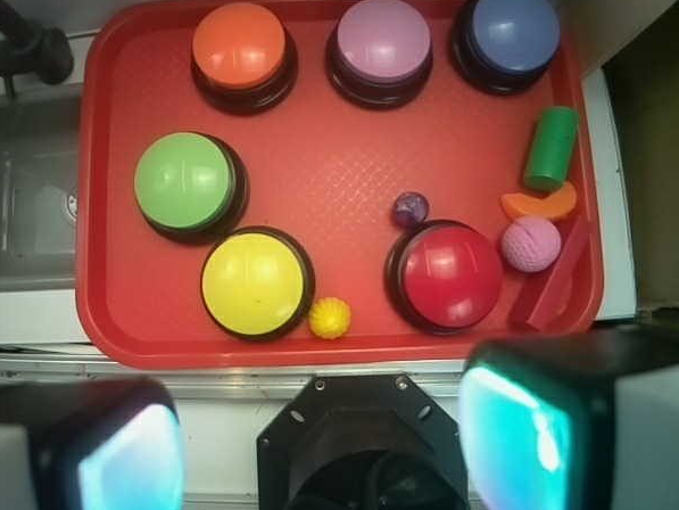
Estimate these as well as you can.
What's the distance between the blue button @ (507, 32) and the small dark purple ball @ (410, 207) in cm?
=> 15.7 cm
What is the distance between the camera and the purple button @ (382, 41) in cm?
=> 28.5 cm
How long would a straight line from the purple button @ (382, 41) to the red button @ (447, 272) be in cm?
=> 18.1 cm
